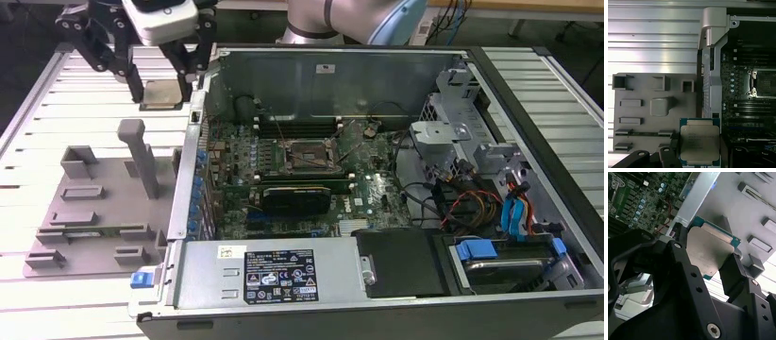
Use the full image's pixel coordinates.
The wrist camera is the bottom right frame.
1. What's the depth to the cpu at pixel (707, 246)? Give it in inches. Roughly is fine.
About 6 in
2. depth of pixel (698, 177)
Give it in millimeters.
About 161 mm
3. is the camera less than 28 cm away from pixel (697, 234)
Yes
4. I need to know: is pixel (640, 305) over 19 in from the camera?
No
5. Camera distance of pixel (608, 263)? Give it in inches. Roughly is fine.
About 3 in
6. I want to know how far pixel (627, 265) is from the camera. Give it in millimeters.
About 99 mm
